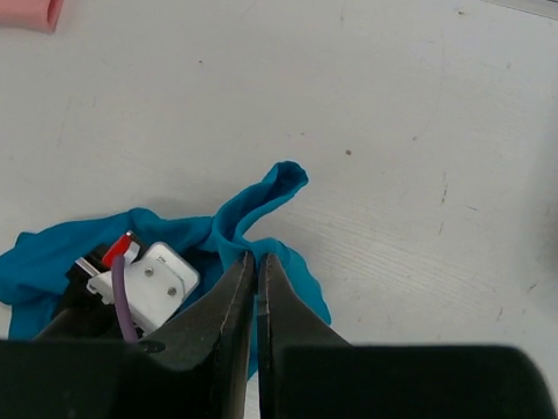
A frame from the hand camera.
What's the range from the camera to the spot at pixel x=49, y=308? 50.2 centimeters
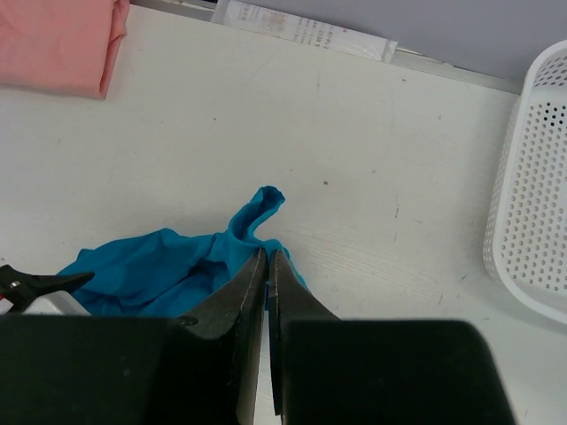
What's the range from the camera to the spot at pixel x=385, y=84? 54.1 centimeters
